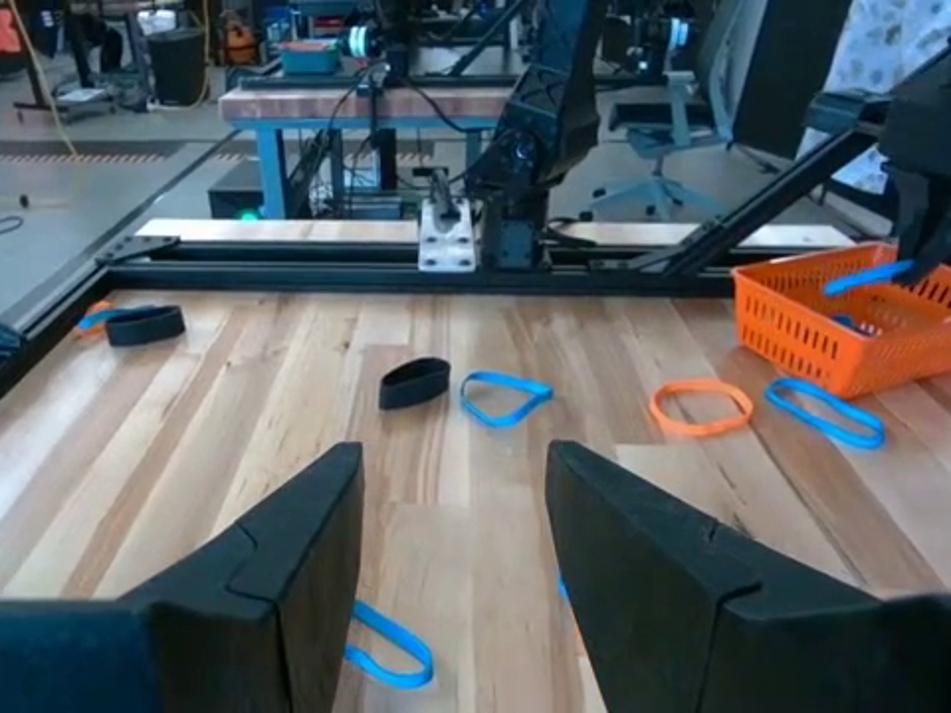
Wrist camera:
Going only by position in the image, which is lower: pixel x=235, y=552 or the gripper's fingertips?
Pixel x=235, y=552.
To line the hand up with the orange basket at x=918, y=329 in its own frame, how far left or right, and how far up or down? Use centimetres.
Right 31 cm; down 6 cm.
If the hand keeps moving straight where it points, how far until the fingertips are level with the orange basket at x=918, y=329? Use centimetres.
28 cm.
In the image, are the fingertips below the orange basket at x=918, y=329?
Yep.
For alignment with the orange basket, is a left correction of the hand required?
Nope.
